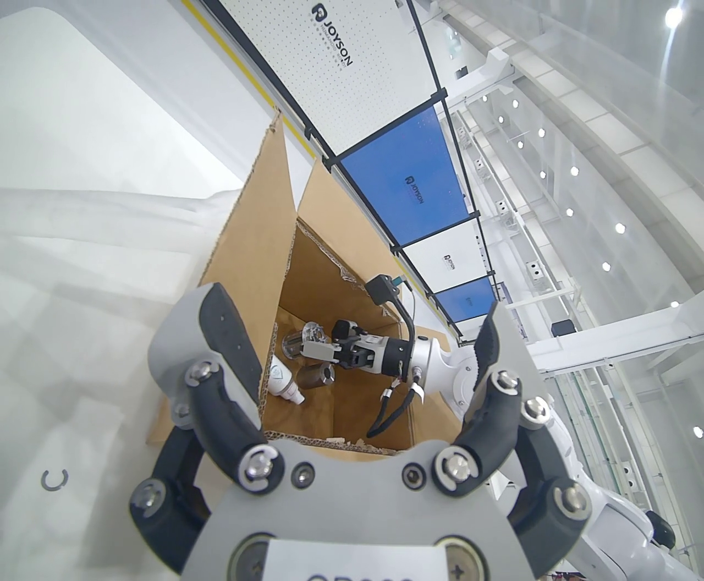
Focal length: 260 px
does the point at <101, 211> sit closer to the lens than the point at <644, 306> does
yes
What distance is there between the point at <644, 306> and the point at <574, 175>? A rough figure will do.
9 feet
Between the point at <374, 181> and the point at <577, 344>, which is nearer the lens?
the point at <374, 181>
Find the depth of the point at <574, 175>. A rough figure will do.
17 feet
